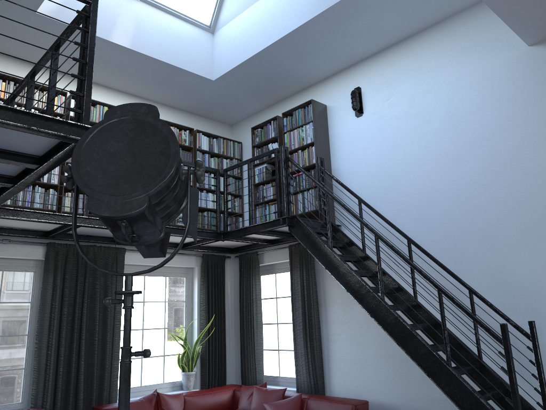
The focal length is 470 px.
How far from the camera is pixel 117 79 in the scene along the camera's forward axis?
615 cm

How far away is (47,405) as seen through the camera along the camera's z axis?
4.87m

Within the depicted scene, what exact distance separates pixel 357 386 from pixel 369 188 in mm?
2212

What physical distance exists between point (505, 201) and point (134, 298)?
4487 mm

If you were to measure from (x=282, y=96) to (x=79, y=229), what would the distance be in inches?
129

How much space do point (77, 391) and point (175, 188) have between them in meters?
4.71

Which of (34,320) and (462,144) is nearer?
(462,144)

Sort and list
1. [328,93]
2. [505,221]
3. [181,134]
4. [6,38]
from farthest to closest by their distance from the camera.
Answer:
1. [181,134]
2. [328,93]
3. [6,38]
4. [505,221]

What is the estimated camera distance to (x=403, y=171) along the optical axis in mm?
5240

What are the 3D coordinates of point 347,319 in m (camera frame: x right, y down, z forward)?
(0.87, 1.54, 5.46)

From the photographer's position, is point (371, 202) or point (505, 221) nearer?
point (505, 221)

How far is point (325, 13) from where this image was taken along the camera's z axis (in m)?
4.98

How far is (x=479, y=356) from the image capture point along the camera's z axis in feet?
13.3

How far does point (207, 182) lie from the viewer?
268 inches

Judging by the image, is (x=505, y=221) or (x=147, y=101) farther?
(x=147, y=101)

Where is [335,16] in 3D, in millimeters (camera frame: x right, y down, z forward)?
(663, -1803, 5041)

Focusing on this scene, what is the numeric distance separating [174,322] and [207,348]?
567 mm

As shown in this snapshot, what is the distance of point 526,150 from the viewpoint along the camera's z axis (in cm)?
432

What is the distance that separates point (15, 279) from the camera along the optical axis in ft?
17.0

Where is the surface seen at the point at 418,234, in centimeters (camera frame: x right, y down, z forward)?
(153, 51, 498)

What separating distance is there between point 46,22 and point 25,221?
2080 mm

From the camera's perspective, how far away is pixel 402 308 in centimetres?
442

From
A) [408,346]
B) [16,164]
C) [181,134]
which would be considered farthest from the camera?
[181,134]
